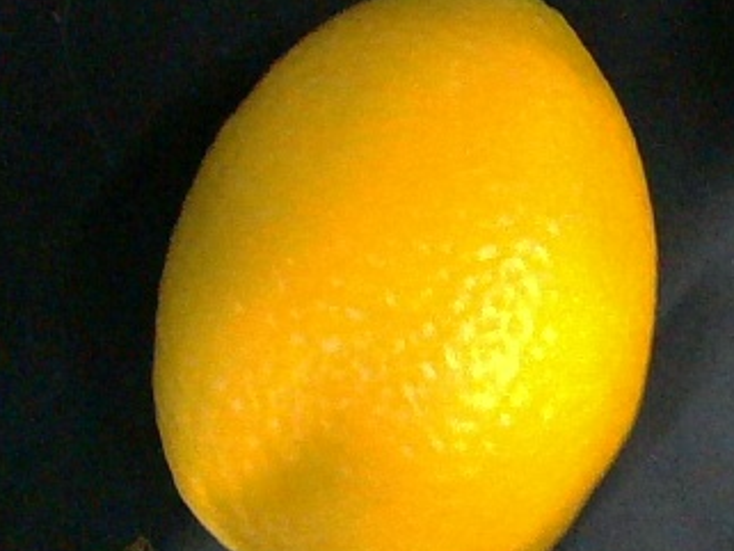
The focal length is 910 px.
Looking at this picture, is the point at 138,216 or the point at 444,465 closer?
the point at 444,465

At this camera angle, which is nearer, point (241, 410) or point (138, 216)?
point (241, 410)

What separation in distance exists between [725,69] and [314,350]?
8.8 cm

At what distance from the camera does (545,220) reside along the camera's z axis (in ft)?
0.332

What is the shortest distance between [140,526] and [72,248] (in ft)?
0.166

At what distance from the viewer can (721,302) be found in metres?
0.142

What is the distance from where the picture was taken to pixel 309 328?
102mm

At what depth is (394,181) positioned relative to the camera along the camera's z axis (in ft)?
0.337

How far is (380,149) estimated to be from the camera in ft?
0.344

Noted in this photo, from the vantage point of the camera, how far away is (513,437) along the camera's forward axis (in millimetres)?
99

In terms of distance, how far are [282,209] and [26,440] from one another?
0.281 feet

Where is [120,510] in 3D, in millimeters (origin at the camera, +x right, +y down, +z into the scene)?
(-43, 41, 161)

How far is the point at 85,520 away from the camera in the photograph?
16.2 centimetres

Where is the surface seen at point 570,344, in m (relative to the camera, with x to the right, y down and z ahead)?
(0.023, 0.008, 0.101)

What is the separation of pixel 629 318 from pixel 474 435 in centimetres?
2.5

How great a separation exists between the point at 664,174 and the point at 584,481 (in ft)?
0.199

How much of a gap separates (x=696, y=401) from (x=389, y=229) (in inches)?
2.71

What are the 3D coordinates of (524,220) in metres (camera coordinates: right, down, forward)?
(0.017, -0.006, 0.101)

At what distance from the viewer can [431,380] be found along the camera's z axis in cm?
9.7

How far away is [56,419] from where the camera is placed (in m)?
0.165

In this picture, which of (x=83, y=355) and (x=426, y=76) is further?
(x=83, y=355)
